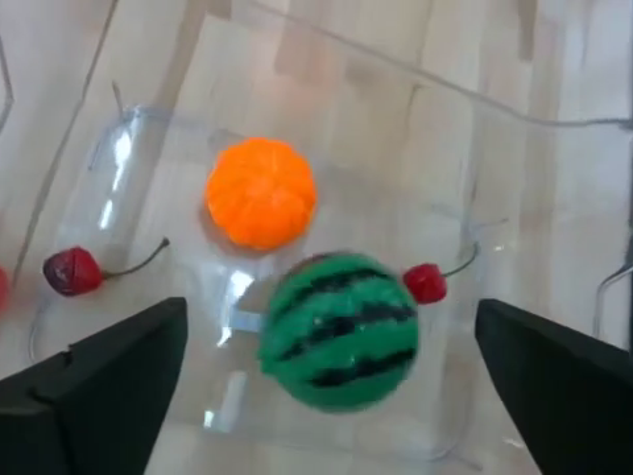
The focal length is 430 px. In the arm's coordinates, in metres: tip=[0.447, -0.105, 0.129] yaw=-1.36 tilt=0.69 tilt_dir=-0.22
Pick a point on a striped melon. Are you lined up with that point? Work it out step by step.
Striped melon: at (340, 327)
Spot straight below the gripper: (259, 337)
Gap right in the image ≈ 0.024 m
Gap up in the image ≈ 0.002 m
Image right, in the arm's axes = (cos(yaw), sin(yaw)) = (cos(-1.36), sin(-1.36)) = (0.209, -0.978)
Image up, in the arm's axes = (-sin(yaw), cos(yaw)) = (0.978, 0.209)
Move = gap right · image right + gap up · image up = 0.024 · (0.209, -0.978) + 0.002 · (0.978, 0.209) = (0.007, -0.023) m
Goal = tip + move = (0.447, -0.105) + (0.007, -0.023) = (0.454, -0.128) m
Length of the move = √(0.007² + (-0.023)²) = 0.024 m
Lined up (within 0.02 m)? 0.024 ≥ 0.02, so no
